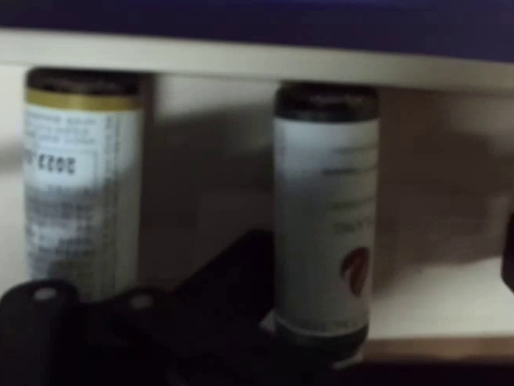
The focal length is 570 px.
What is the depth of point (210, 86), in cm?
14.5
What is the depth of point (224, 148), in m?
0.150
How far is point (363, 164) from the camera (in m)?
0.132
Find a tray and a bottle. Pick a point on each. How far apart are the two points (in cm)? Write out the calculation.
Tray: pixel (206, 60), depth ~ 11.5 cm
Bottle: pixel (324, 213), depth ~ 13.1 cm
Difference in the image plane ~ 4.1 cm
Depth difference = 13.1 - 11.5 = 1.6 cm
Distance = sqrt(difference in the image plane**2 + depth difference**2) = sqrt(4.1**2 + 1.6**2) = 4.4 cm
